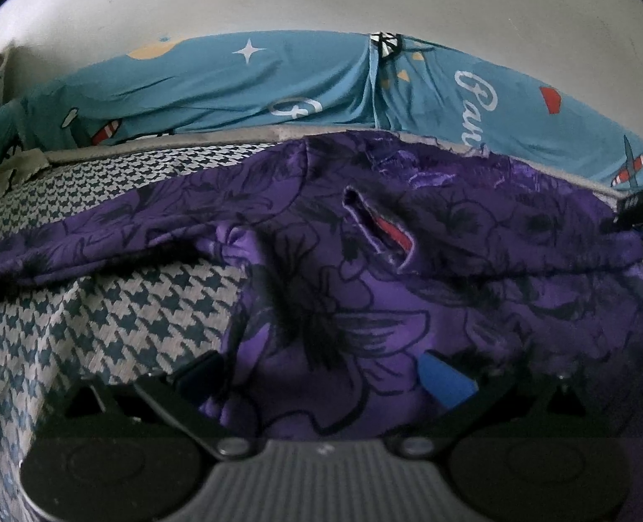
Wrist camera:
### What's the camera's distance to the surface at (403, 253)?
A) 201 mm
B) 117 mm
A

### What's the depth to the surface at (332, 373)?
A) 142 mm
B) 657 mm
C) 66 mm
D) 306 mm
A

### The surface at (578, 338) is how far from the camera?
A) 48 mm
B) 87 mm
C) 160 mm
D) 293 mm
C

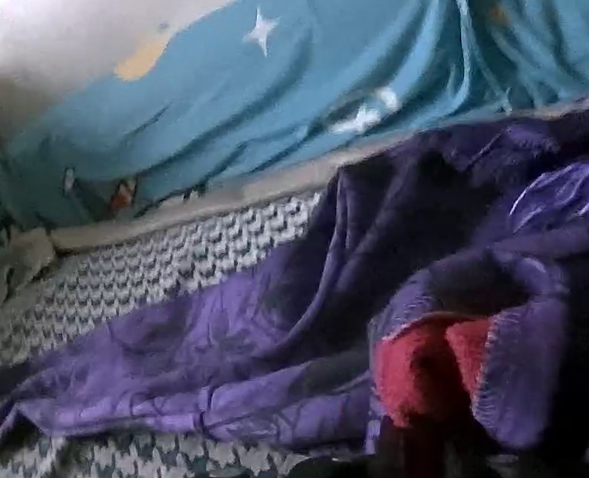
### What's the camera's distance to the surface at (533, 26)?
A) 510 mm
B) 350 mm
C) 1082 mm
D) 743 mm
B

### What's the depth to the surface at (253, 347)?
A) 78 mm
B) 190 mm
C) 296 mm
D) 122 mm
C

### The surface at (44, 46) is how far from the camera?
A) 500 mm
B) 724 mm
B

